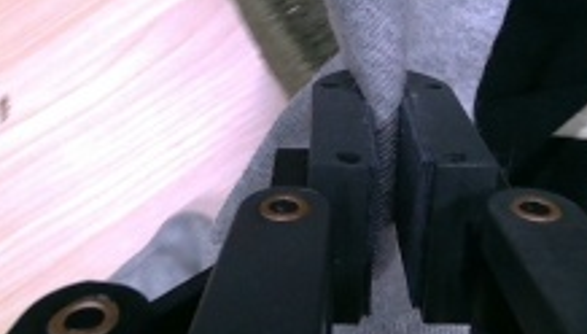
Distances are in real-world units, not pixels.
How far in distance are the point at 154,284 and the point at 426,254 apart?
0.785ft

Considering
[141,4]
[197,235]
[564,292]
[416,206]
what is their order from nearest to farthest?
1. [564,292]
2. [416,206]
3. [197,235]
4. [141,4]

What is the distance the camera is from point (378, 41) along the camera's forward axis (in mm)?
105

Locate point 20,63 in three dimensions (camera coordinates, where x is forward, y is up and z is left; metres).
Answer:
(0.340, 0.059, 0.155)

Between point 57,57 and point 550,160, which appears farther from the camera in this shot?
point 57,57

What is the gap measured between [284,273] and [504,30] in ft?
0.84

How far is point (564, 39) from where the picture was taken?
0.861 feet

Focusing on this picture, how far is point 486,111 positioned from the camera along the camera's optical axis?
0.26 m

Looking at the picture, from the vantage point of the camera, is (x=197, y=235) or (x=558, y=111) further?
(x=197, y=235)

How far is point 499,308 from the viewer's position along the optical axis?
0.255 ft

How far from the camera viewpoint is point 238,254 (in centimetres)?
7.0

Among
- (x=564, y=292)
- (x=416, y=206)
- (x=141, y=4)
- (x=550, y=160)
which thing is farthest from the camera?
(x=141, y=4)

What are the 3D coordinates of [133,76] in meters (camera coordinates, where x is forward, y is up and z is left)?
(0.329, 0.051, 0.088)

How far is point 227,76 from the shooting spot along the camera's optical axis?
1.054 feet

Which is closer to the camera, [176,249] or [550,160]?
[550,160]

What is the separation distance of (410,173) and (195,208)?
0.23m

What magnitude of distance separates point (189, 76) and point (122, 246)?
9.6 centimetres

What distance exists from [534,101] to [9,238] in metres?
0.28

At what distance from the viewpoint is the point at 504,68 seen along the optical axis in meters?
0.28

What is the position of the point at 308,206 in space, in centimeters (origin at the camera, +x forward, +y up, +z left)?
(7.8, -0.5, -0.2)

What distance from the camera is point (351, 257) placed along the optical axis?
0.09 metres

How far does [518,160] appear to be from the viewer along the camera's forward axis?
25.2 cm

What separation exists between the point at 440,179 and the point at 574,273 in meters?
0.02
